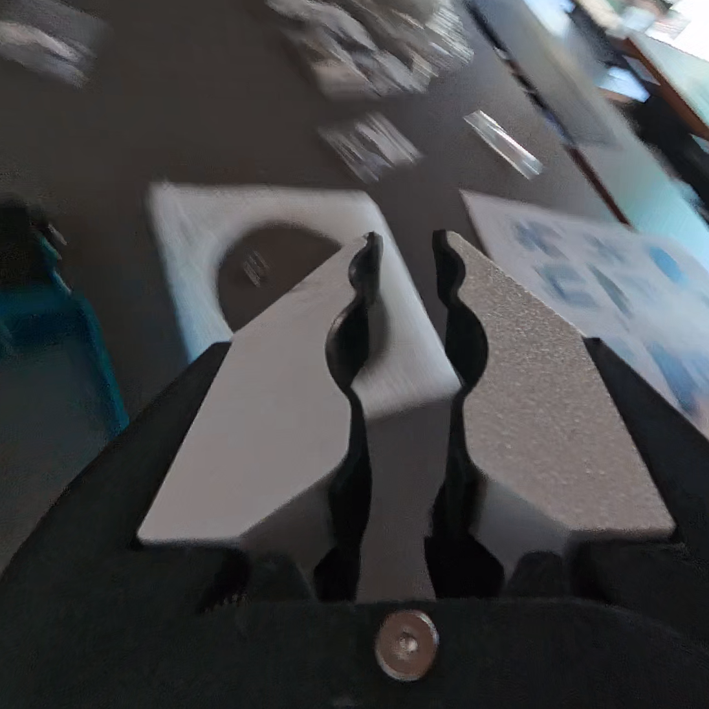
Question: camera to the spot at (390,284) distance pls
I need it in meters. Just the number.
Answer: 0.271

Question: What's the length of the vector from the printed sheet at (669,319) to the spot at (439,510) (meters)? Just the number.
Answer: 0.265

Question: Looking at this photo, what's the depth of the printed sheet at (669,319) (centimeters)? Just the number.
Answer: 37.5

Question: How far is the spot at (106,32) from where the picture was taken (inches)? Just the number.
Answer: 11.2

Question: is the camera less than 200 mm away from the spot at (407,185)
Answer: no

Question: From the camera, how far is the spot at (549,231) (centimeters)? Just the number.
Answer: 38.0

